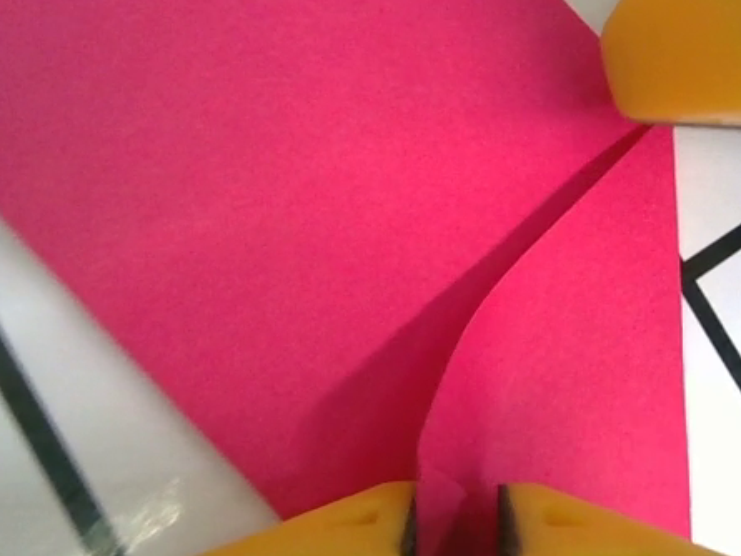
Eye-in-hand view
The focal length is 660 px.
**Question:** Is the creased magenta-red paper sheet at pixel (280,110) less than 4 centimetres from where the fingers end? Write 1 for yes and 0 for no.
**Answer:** 0

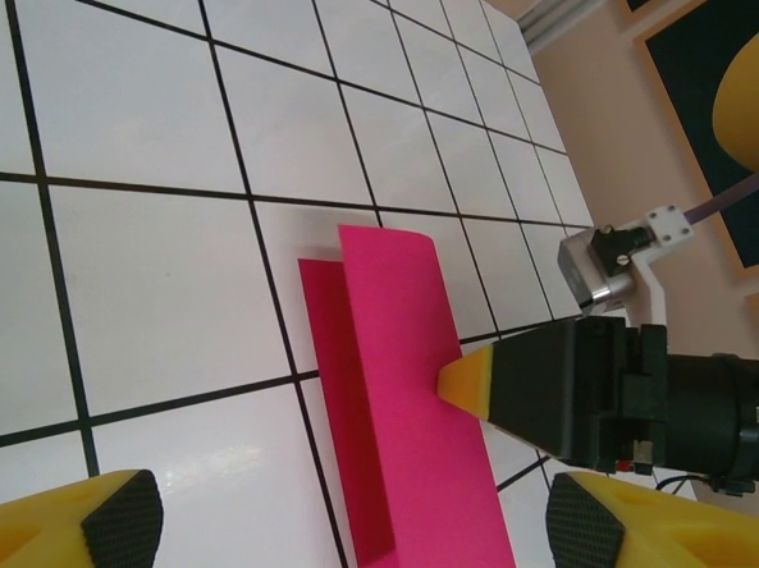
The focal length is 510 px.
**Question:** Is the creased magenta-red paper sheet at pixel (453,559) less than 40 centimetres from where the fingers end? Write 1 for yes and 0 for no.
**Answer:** 1

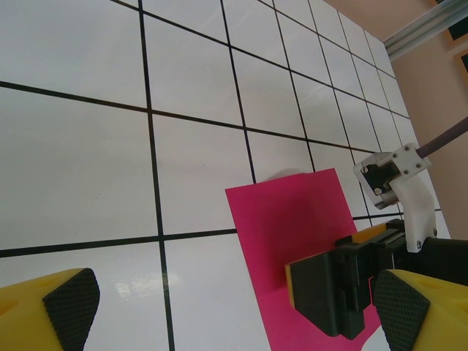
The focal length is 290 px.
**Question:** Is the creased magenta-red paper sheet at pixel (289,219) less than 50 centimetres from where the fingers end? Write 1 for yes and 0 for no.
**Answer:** 1

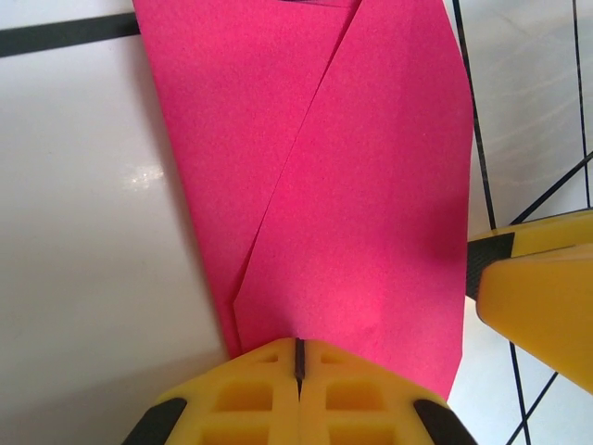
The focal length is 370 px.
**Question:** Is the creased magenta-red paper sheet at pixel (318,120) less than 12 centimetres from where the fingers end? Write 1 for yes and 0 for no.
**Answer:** 1

